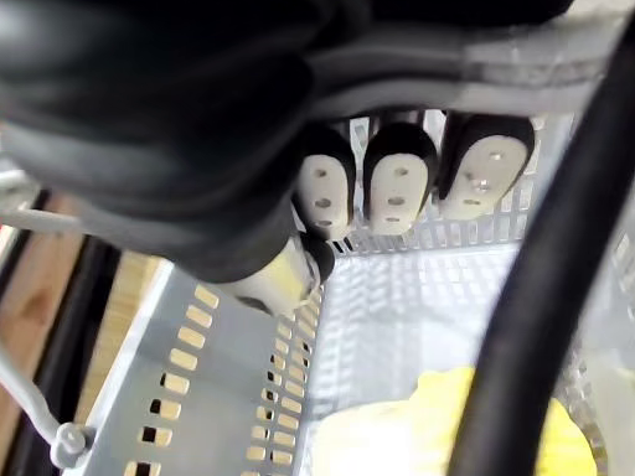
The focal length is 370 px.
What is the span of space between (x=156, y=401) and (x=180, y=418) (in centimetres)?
2.0

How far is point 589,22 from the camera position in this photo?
2.46 inches

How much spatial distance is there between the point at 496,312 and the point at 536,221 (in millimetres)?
14

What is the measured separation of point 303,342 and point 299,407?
0.054 metres

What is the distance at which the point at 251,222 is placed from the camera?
0.072 meters

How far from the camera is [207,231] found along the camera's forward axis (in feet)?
0.231

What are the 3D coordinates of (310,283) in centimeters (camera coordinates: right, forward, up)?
(-0.2, 11.5, -1.4)

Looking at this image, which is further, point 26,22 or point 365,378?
point 365,378

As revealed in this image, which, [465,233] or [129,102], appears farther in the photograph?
[465,233]

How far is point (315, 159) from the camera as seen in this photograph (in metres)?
0.084

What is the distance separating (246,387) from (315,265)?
0.571 feet

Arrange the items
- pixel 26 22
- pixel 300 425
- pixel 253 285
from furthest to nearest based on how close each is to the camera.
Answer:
pixel 300 425
pixel 253 285
pixel 26 22

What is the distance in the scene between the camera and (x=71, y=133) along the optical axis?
51mm

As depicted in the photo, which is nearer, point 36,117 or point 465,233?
point 36,117

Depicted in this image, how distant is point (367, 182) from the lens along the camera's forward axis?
0.096 m

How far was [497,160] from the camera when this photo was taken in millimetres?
82

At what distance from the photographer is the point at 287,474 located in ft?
0.926

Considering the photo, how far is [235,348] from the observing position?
0.827 ft

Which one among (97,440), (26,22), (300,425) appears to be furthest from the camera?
(300,425)

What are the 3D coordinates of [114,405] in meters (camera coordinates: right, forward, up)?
(-0.091, 0.169, -0.076)

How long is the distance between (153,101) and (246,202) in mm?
24

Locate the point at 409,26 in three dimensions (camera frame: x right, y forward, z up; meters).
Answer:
(0.016, 0.064, 0.035)
